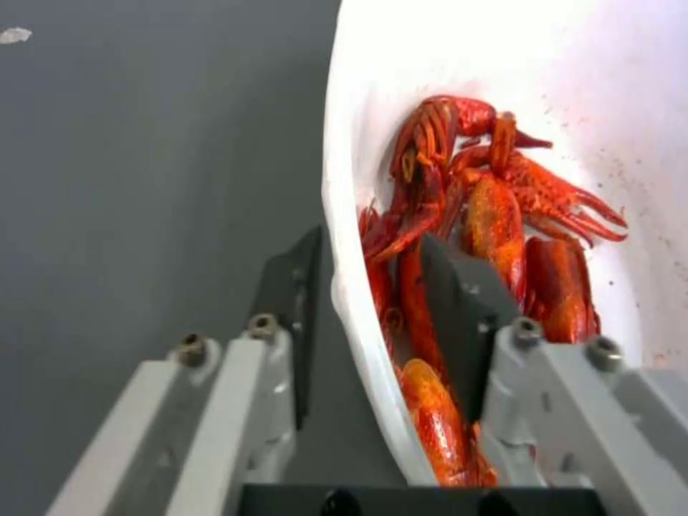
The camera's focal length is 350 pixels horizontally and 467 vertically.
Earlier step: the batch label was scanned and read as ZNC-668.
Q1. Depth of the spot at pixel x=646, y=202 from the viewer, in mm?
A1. 186

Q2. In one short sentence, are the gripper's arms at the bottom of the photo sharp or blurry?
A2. The gripper's arms look somewhat blurry.

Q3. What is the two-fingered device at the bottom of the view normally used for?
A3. Gripping and moving objects

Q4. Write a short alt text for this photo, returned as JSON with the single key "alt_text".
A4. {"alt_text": "A robot gripper straddling the rim of a white container holding red crustaceans, above a grey surface"}

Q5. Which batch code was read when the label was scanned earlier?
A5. The batch code read earlier was ZNC-668.

